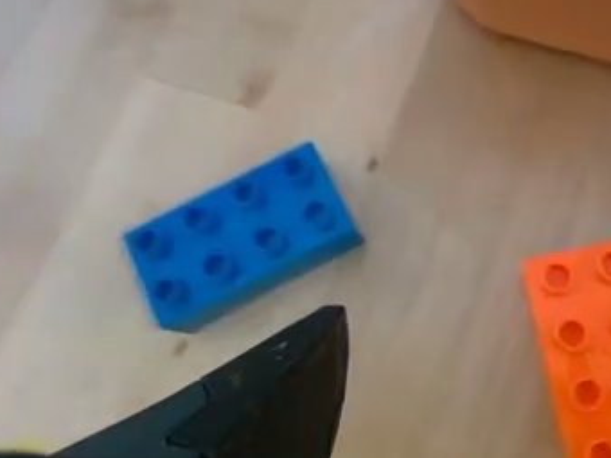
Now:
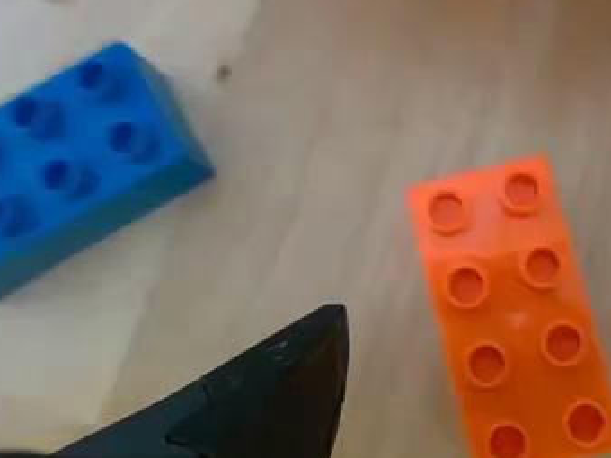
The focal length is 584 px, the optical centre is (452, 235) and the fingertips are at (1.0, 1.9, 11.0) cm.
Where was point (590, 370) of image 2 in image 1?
out of view
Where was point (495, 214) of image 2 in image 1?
[592, 281]
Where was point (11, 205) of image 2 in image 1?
[230, 259]
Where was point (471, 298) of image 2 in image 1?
[575, 343]
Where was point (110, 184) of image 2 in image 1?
[298, 246]
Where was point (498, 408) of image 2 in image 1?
[596, 428]
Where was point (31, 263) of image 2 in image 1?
[229, 303]
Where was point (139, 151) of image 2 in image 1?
[324, 224]
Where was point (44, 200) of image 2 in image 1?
[252, 256]
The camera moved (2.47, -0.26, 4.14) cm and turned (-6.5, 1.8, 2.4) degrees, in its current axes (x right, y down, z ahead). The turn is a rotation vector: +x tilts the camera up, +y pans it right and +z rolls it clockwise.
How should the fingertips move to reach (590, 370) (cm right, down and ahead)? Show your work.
In image 1: out of view, so can't triangulate
Depth by eye: about 11.6 cm
Right of the camera = (x - centre x) * depth / focal length = (590 - 452) * 11.6 / 584 = 2.7 cm
Down from the camera = (y - centre y) * depth / focal length = (370 - 235) * 11.6 / 584 = 2.7 cm
From the fingertips = (right, down, depth) - fingertips = (2.7, 2.7, 11.6) - (1.0, 1.9, 11.0) = (1.7, 0.8, 0.6) cm
If I closed now, would that point be between the fingertips? yes
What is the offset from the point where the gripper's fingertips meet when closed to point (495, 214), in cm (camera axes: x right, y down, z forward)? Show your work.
In image 1: (592, 281)
Lens distortion: small
Corrected for the turn = (592, 281) rotated by (6.5, -1.8, -2.4) degrees = (573, 209)
Shift in x = 573 - 495 = 78 px
Pixels from centre = 573 - 452 = 121 px
Depth = (focal length * move right - pixels from centre * move ahead) / shift = (584 * 2.47 - 121 * 4.14) / 78 = (1442.48 - 500.94) / 78 = 941.54 / 78 = 12.1 cm
Right of the camera = (x - centre x) * depth / focal length = (495 - 452) * 12.1 / 584 = 0.9 cm
Down from the camera = (y - centre y) * depth / focal length = (214 - 235) * 12.1 / 584 = -0.4 cm
From the fingertips = (right, down, depth) - fingertips = (0.9, -0.4, 12.1) - (1.0, 1.9, 11.0) = (-0.1, -2.3, 1.1) cm
If I closed now, would that point be between the fingertips? no
